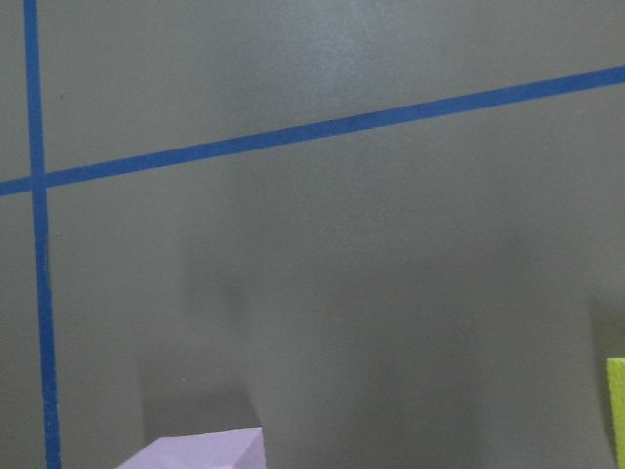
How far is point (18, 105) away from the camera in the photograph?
12.42 inches

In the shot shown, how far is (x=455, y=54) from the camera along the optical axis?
279 mm

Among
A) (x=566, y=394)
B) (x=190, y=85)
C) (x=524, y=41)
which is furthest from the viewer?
(x=190, y=85)

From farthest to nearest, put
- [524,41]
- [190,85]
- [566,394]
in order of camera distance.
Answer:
[190,85] > [524,41] > [566,394]

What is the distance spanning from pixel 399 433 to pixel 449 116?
0.622 ft

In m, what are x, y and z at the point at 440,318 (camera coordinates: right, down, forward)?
(0.075, 0.050, 0.262)

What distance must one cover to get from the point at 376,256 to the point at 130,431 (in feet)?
0.609

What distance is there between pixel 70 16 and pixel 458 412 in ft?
1.201

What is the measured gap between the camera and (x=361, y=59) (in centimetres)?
28.7

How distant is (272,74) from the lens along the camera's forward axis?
0.293m

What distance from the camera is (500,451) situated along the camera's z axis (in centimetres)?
24.9

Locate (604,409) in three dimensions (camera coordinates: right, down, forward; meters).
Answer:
(0.159, 0.097, 0.245)

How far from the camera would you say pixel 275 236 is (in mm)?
280

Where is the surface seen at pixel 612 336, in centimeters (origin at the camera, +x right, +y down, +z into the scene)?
(16.7, 5.8, 24.9)

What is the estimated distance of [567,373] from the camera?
250 millimetres

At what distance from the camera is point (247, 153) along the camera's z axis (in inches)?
11.39

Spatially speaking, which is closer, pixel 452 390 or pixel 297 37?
pixel 452 390

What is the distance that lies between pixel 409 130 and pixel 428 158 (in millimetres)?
21

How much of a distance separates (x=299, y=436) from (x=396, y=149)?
18.1 centimetres

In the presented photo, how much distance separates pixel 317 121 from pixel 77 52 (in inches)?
7.05

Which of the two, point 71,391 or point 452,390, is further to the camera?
point 71,391

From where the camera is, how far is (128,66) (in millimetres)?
307

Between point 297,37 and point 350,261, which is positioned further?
point 297,37
